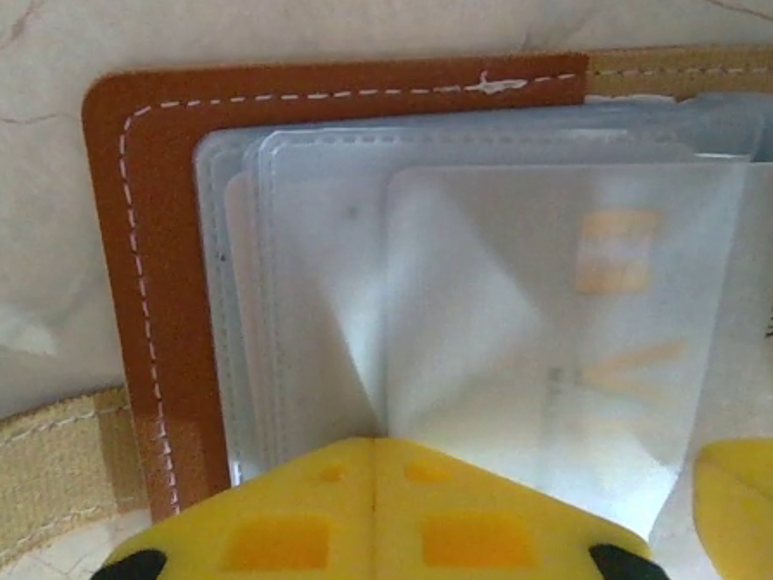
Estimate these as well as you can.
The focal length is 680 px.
- Where does the brown card holder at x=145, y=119 lie vertically with respect to the gripper's line of approach, according to the wrist camera? Use millimetres. Tell me briefly.
- I'd say 50 millimeters up.
- How far apart sideways are the gripper tips and the tan strap at x=50, y=470, and in what direction? Use millimetres. Tell me briefly.
- Just about 43 millimeters left.
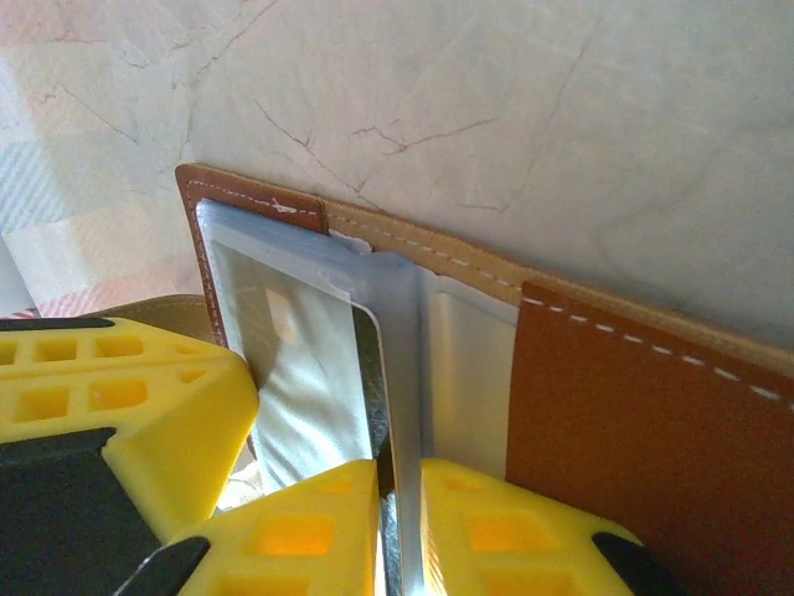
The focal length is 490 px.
- Where does the wallet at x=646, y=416 lie vertically with respect to the gripper's line of approach, according to the wrist camera? Use millimetres. Tell me briefly.
- I'd say 35 millimeters up.
- How far apart sideways are the gripper tips and the wallet, and in what direction? Use millimetres. Tell me briefly.
- Just about 29 millimeters right.
